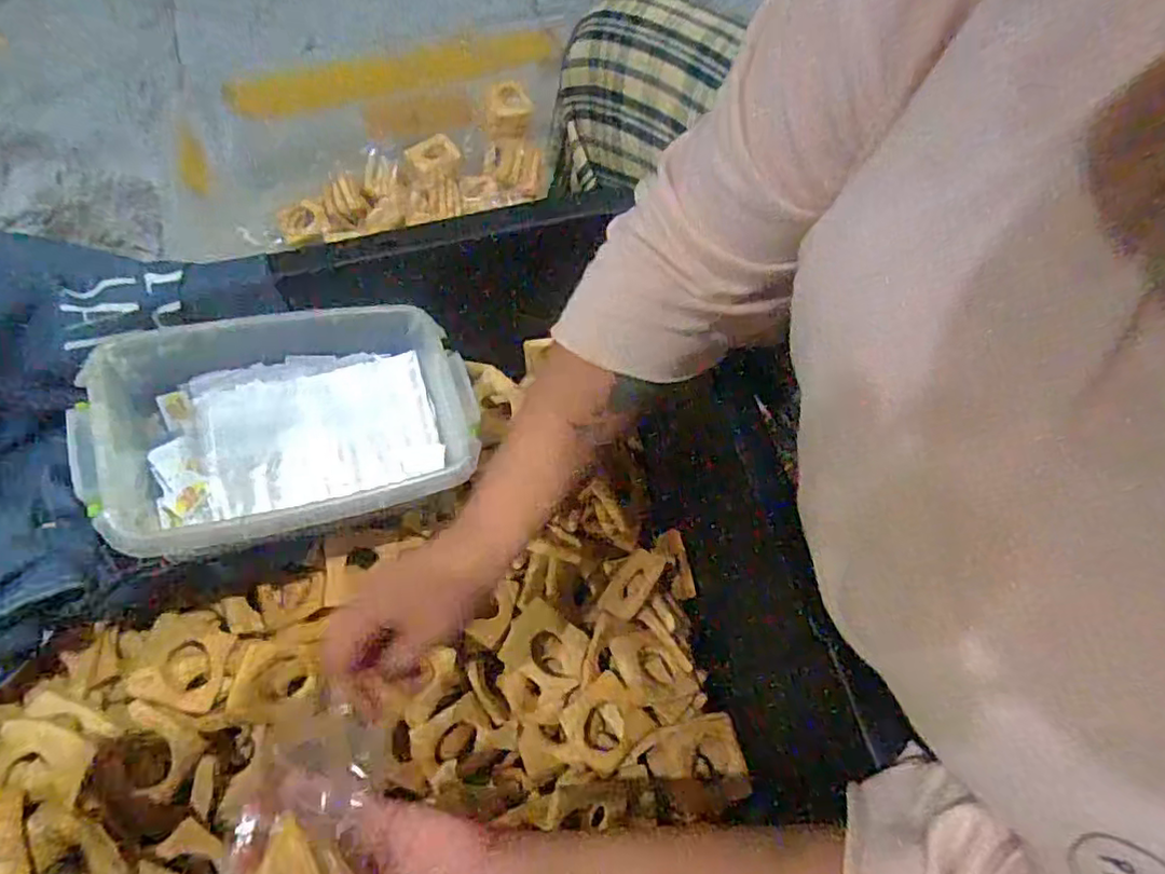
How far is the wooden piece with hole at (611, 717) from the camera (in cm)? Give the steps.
Edges: (639, 694), (570, 766)
Real size ≈ 7.4 cm
Size in pixels = √((639 − 570)² + (766 − 694)²) = 100 px
Focal length ≈ 670 px
Distance = focal length × real size / size in pixels = 670 × 7.4 / 100 = 49.6 cm
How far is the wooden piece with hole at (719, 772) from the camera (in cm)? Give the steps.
Edges: (682, 724), (716, 815)
Real size ≈ 7.3 cm
Size in pixels = √((716 − 682)² + (815 − 724)²) = 97 px
Distance = focal length × real size / size in pixels = 670 × 7.3 / 97 = 50.4 cm
